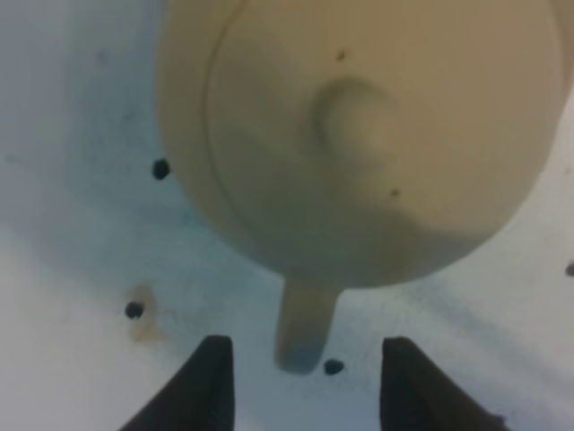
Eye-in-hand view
From the lens, the point at [263, 378] is about 208 mm away.
Looking at the point at [153, 322] and the point at [152, 157], the camera sits closer to the point at [152, 157].
The point at [543, 211] sits 166 mm from the camera.
